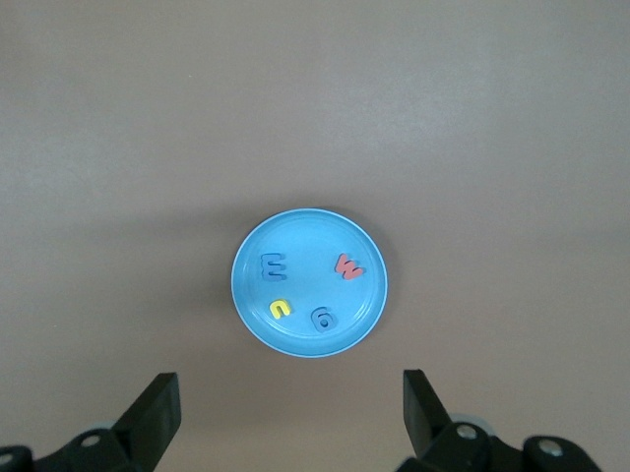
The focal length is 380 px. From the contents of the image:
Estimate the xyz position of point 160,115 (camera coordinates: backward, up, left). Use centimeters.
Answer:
(-47.1, 15.2, 19.4)

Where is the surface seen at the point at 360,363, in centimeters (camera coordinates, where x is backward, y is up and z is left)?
(-52.5, -17.4, -6.0)

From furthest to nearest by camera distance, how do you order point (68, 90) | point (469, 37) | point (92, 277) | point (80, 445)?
point (92, 277)
point (68, 90)
point (469, 37)
point (80, 445)

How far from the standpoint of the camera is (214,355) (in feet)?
1.751

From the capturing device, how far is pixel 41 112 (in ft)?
1.567

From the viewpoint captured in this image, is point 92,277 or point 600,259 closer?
point 600,259

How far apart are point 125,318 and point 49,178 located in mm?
210

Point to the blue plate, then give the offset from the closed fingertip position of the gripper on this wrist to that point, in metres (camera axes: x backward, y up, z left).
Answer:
(257, 325), offset (-0.338, -0.057, 0.068)

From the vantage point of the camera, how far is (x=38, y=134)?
1.586 feet

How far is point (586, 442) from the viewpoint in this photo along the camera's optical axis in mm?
532

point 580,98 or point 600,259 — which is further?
point 600,259

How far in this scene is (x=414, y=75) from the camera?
17.59 inches

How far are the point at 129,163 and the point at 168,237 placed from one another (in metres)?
0.106

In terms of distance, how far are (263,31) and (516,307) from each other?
469mm

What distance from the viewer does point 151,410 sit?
0.123 meters

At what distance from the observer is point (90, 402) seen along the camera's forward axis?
559 mm

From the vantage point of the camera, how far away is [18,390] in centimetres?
56.2

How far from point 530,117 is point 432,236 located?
181 millimetres
